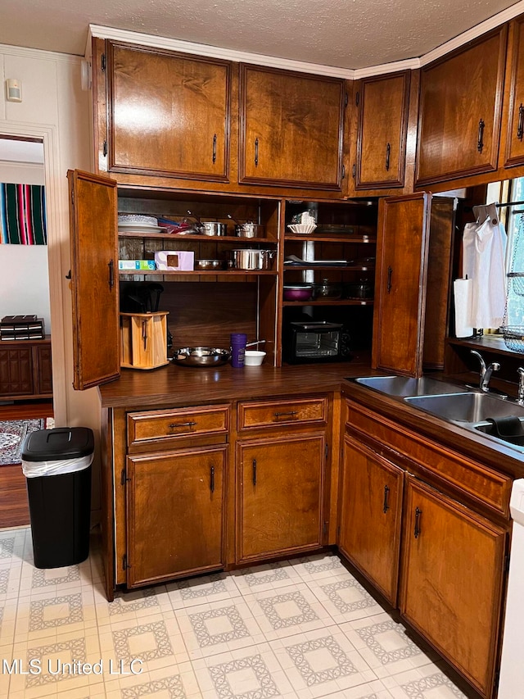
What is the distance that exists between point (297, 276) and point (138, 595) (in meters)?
1.85

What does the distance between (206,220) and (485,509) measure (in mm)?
1973

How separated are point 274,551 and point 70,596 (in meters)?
0.92

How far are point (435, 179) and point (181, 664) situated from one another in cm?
229

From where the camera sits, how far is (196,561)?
235 centimetres

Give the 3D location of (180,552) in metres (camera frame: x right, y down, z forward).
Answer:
(-0.36, 0.89, 2.32)

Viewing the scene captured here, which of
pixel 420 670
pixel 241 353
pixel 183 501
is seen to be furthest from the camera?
pixel 241 353

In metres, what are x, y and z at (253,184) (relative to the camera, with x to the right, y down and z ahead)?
(-0.04, -0.81, 2.60)

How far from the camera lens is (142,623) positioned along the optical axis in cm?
215

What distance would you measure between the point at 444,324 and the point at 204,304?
4.19 ft

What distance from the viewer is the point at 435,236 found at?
265 centimetres

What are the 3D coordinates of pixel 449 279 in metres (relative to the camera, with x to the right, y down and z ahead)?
(0.94, -0.35, 2.65)

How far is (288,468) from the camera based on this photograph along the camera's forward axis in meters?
2.46

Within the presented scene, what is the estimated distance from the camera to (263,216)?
9.58ft

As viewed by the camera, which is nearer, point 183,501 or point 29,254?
point 183,501

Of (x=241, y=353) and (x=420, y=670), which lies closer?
(x=420, y=670)

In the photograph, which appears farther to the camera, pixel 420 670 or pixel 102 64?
pixel 102 64

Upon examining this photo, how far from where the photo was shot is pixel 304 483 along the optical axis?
2.51m

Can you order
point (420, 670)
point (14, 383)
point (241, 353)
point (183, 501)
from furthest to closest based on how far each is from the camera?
point (14, 383)
point (241, 353)
point (183, 501)
point (420, 670)

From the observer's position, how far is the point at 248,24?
87.3 inches

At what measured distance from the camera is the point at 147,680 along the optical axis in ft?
6.09

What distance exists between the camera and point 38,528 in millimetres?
2492

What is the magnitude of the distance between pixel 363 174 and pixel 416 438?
4.78 ft
